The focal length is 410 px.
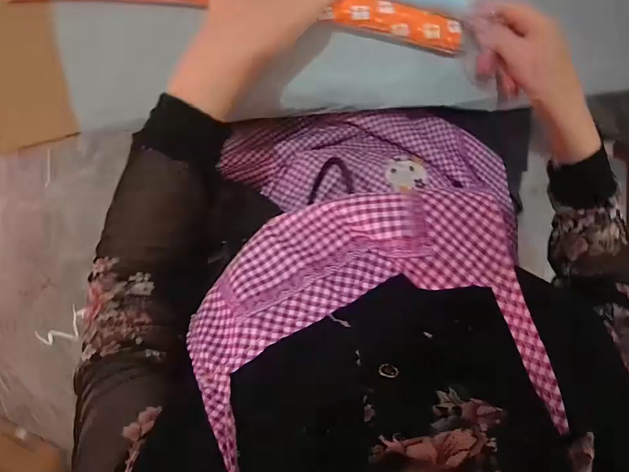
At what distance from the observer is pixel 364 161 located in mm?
393

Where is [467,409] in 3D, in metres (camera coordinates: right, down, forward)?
(0.079, 0.088, 0.185)

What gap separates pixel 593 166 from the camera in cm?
32.4

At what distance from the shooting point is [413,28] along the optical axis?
1.014 feet

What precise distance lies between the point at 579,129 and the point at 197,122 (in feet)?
1.00

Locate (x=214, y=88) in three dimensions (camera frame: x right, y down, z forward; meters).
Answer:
(-0.072, -0.108, 0.280)

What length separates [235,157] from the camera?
39.9cm

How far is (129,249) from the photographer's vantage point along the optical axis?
29.7 cm

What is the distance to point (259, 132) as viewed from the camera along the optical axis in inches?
16.66

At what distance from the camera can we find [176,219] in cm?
29.3

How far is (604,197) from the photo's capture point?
0.32m

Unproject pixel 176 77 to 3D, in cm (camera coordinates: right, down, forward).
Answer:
(-10.5, -12.1, 28.6)

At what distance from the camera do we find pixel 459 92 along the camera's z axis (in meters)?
0.37
